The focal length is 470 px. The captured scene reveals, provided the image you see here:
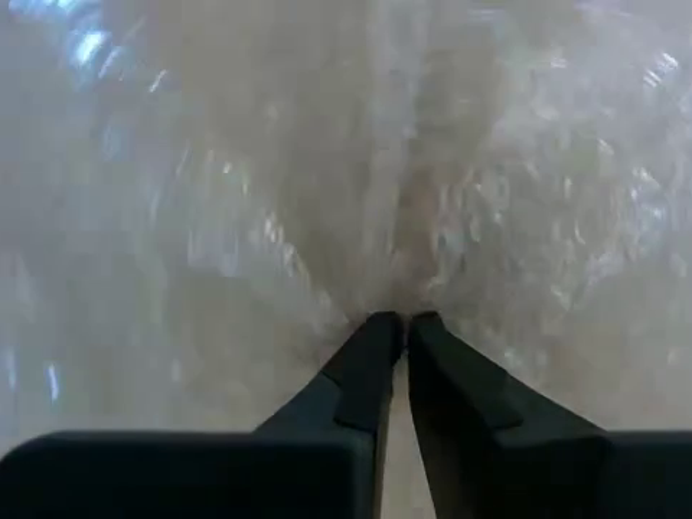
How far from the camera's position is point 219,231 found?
10.3 centimetres

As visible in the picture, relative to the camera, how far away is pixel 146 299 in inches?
4.13

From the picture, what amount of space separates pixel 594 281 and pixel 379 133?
5.6 centimetres

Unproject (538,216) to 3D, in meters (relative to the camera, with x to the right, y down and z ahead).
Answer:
(0.041, -0.009, 0.097)

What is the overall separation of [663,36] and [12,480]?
0.123 metres

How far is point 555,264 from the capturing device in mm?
98

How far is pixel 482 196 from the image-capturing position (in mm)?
98

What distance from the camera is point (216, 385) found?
10.7 centimetres

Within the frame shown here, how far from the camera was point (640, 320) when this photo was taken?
3.87 inches

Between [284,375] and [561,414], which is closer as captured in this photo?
[561,414]

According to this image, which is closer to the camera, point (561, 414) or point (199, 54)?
point (561, 414)

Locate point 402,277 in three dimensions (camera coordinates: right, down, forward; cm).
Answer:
(1.2, 0.4, 10.1)

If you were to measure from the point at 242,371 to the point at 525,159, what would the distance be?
0.077 metres

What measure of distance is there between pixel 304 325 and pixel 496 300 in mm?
42

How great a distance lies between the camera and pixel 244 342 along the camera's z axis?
0.345ft

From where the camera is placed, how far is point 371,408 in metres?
0.063

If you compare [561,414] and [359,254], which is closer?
[561,414]

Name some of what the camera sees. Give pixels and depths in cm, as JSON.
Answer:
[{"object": "wrap", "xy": [405, 294], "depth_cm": 10.1}]
